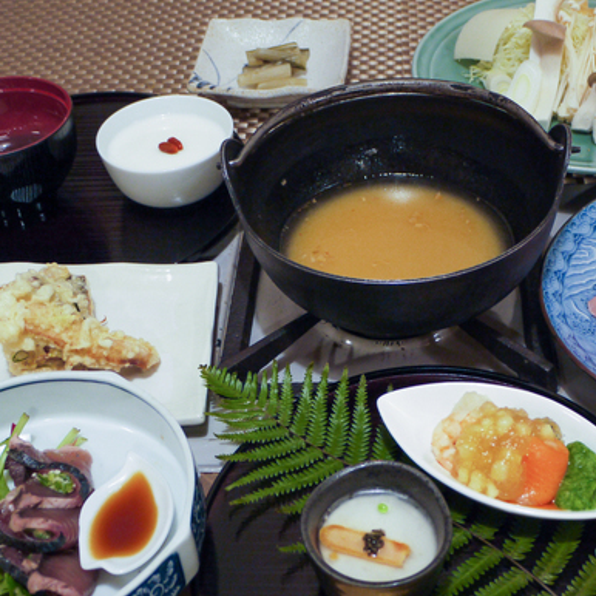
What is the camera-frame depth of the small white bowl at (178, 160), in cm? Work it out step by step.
Opposite edges: (96, 135), (232, 135)
Actual size parallel to the image plane ≈ 10.3 cm
Apparent size = 232 − 96 = 136 px
Focal length ≈ 980 px
Distance from the camera = focal length × actual size ÷ apparent size = 980 × 10.3 ÷ 136 = 74.2 cm
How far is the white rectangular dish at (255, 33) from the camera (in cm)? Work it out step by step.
Opposite edges: (195, 63), (348, 63)
Actual size parallel to the image plane ≈ 13.5 cm
Apparent size = 348 − 195 = 153 px
Distance from the camera = focal length × actual size ÷ apparent size = 980 × 13.5 ÷ 153 = 86.5 cm
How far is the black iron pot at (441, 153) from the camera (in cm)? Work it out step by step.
Opposite edges: (221, 168), (566, 168)
Actual size parallel to the image plane ≈ 22.8 cm
Apparent size = 566 − 221 = 345 px
Distance from the camera = focal length × actual size ÷ apparent size = 980 × 22.8 ÷ 345 = 64.8 cm
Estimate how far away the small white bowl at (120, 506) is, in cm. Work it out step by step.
Opposite edges: (129, 453), (129, 572)
Actual size parallel to the image plane ≈ 6.5 cm
Apparent size = 572 − 453 = 119 px
Distance from the camera = focal length × actual size ÷ apparent size = 980 × 6.5 ÷ 119 = 53.5 cm
